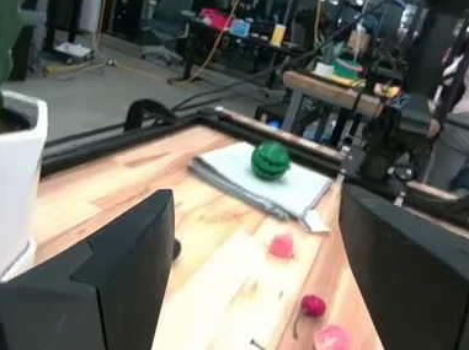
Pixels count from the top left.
> Grasp planning: width of the green ball located at (270, 161)? Roughly is fine. Reply in plain English.
6 cm wide.
> Estimate how far from the lens the green ball located at (270, 161) is. Roughly is fine. Reply in plain English.
62 cm.
